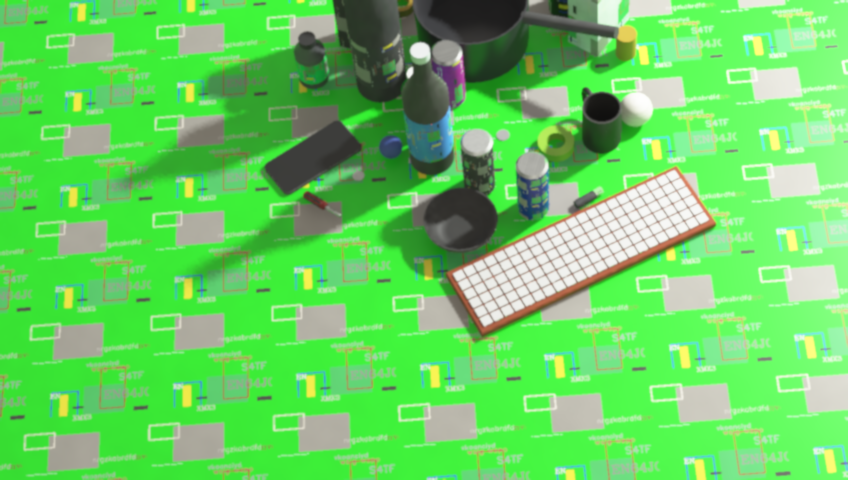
How much distance separates the camera from the mug @ (601, 121)? Round it. Answer in a sentence.
=> The estimated depth of the mug @ (601, 121) from the camera is 3.4 m.
Estimate the distance between the camera and the can @ (478, 161). Round it. Tell me briefly.
=> The depth of the can @ (478, 161) is 3.3 m.
Guess how far the spot at (72, 207) is from the lens. Round it. Answer in a sentence.
=> The image puts the spot at (72, 207) at a depth of 3.4 m.
Are the camera and the spot at (60, 270) separated by more than 5 m? (yes/no)
=> No
Would you say the plug @ (588, 197) sits under 2 m away from the camera? (yes/no)
=> No
Camera distance of the spot at (345, 33)? Round it. Answer in a sentence.
=> The spot at (345, 33) lies at roughly 3.5 m from the camera.
Camera-to-spot at (783, 351) range? Round it. Answer in a sentence.
=> From the lens, the spot at (783, 351) is about 3.2 m away.
The can @ (478, 161) to the plug @ (588, 197), how far? Round it. Answer in a sentence.
=> The straight-line distance between the can @ (478, 161) and the plug @ (588, 197) is 0.2 m.
